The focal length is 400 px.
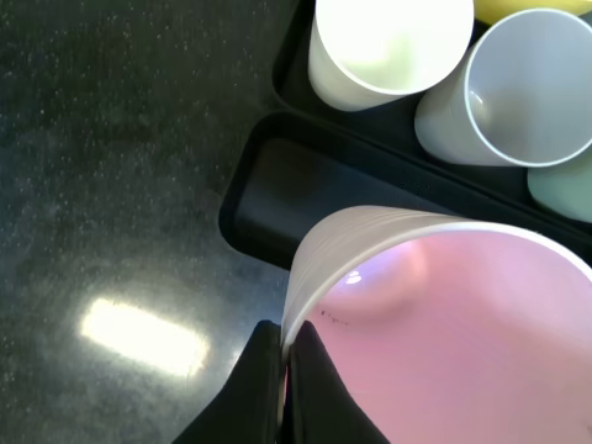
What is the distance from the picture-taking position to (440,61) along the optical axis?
0.203 meters

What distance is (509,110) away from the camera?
255 mm

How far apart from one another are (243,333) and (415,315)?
14.6cm

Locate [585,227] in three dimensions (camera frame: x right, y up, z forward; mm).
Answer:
(196, -4, 287)

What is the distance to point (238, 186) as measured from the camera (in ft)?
0.884

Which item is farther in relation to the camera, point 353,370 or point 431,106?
point 431,106

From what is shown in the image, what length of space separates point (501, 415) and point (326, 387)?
0.265 ft

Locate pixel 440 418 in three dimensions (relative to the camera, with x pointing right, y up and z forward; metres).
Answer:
(0.045, -0.061, 0.127)

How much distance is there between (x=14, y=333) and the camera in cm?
24.7

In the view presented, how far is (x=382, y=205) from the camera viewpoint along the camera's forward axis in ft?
0.940

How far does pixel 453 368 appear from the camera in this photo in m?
0.137

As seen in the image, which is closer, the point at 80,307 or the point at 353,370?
the point at 353,370

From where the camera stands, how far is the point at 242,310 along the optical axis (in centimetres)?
27.1

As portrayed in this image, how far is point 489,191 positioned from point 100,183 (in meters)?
0.258

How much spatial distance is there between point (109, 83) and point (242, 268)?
0.502ft

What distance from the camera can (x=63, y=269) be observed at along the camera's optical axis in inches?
9.92

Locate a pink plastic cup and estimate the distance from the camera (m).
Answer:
[469,333], 0.139 m
